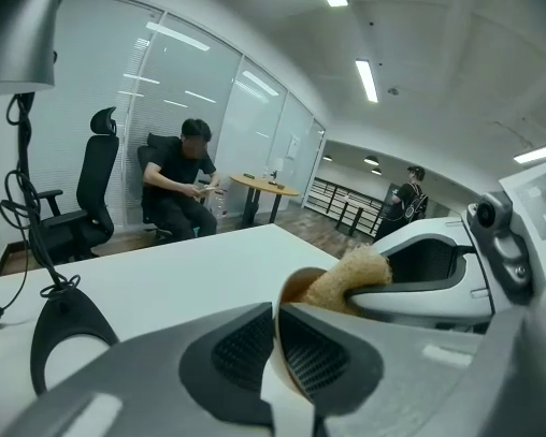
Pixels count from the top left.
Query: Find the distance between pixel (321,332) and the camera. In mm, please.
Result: About 62 millimeters.
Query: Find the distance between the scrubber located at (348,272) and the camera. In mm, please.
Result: About 109 millimeters.
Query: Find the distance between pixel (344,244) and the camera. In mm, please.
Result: About 2912 millimeters.
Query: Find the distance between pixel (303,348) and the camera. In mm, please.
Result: About 74 millimeters.
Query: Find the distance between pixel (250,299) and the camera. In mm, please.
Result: About 300 millimeters.
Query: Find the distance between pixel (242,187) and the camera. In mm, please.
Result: About 2482 millimeters.
